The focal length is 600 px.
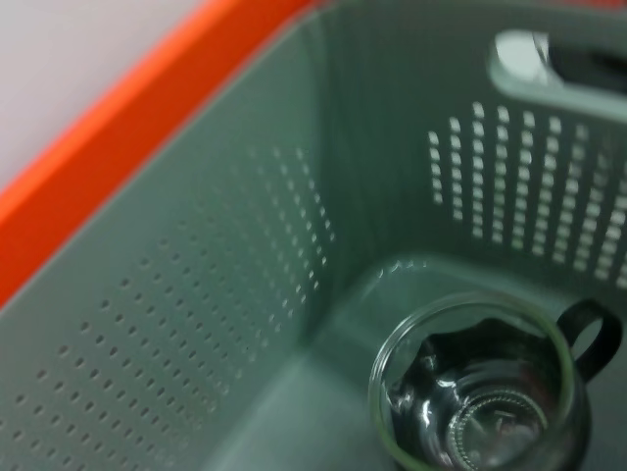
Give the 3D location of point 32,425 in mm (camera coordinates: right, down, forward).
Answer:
(-97, 66, 213)

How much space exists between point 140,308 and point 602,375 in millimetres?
218

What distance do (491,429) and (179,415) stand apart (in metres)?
0.139

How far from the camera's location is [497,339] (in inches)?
9.85

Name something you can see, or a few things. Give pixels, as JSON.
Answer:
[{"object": "clear glass teacup", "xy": [481, 393]}]

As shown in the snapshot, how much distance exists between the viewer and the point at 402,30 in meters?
0.229

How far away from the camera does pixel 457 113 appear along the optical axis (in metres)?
0.252

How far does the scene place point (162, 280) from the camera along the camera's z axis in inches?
9.05

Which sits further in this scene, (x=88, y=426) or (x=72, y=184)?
(x=88, y=426)

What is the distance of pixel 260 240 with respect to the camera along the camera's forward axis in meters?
0.265

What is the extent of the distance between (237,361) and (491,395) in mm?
119

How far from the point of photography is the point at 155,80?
0.191m

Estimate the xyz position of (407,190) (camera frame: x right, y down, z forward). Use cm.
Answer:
(5.0, -2.4, 29.9)

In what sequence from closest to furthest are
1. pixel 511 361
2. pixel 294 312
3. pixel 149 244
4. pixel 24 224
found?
pixel 24 224
pixel 149 244
pixel 511 361
pixel 294 312

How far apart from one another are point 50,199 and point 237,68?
0.258 feet

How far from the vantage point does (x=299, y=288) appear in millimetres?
307

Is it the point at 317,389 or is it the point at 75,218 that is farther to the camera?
the point at 317,389

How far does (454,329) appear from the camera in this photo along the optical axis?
0.831 feet
